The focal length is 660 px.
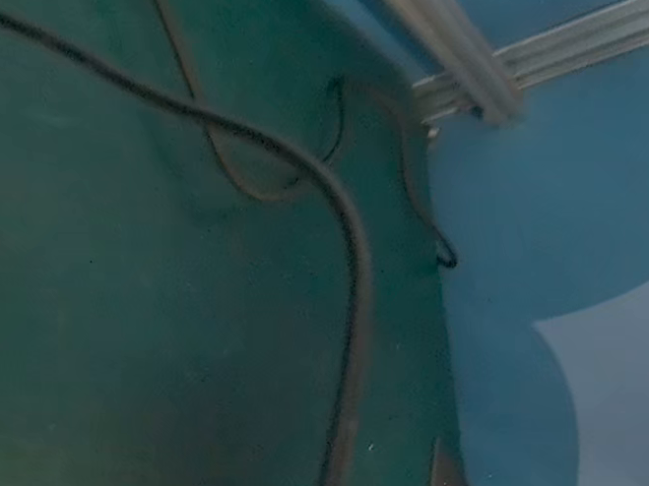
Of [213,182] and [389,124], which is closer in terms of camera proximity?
[213,182]

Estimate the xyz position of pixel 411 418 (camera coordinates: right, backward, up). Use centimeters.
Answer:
(7.3, -59.3, -14.9)

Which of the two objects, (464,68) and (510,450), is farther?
(510,450)

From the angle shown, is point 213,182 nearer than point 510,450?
Yes

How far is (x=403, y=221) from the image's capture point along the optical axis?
66.1cm

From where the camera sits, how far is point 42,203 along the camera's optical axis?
0.909 ft

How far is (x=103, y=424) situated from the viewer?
0.283 metres

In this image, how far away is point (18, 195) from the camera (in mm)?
267

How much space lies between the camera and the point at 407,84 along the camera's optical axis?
0.749 meters

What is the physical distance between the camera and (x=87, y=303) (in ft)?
0.946

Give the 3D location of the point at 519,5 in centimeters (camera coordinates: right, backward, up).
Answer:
(17.6, -67.0, 20.4)

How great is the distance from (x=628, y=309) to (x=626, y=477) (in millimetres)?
151

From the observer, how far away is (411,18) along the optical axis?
563mm

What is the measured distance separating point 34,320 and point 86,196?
0.065 meters

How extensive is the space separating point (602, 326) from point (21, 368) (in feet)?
1.943

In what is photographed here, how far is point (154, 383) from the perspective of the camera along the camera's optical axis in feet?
1.040

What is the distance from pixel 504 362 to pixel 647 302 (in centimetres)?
14.2

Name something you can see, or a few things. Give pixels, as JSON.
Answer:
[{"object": "black cable", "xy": [360, 292]}]
